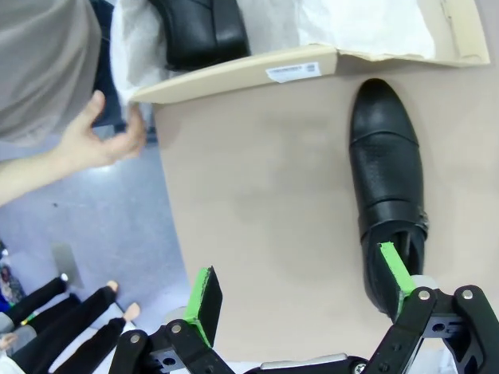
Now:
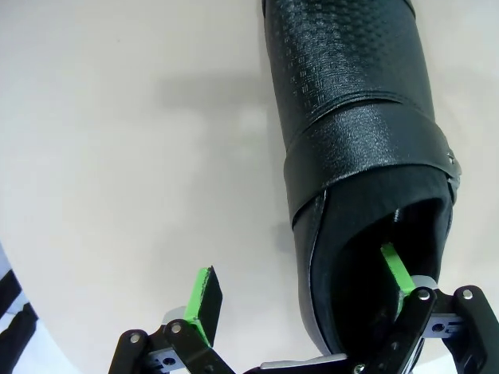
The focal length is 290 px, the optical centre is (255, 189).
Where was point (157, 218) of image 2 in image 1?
[296, 242]
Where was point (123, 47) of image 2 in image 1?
[282, 160]
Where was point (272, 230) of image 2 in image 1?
[352, 249]
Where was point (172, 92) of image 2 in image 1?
[307, 184]
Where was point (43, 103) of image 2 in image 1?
[234, 183]
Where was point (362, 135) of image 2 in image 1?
[382, 211]
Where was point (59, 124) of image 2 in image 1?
[244, 195]
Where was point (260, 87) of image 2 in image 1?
[347, 182]
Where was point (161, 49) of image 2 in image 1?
[301, 163]
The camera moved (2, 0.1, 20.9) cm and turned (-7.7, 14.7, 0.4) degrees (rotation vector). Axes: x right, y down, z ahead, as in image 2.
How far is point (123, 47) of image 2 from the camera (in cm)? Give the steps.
Match in image 1: (282, 160)
Lens distortion: too large to triangulate
Depth: about 14.8 cm
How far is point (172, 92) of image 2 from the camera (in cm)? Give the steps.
Match in image 1: (307, 184)
Lens distortion: too large to triangulate
Depth: about 16.0 cm
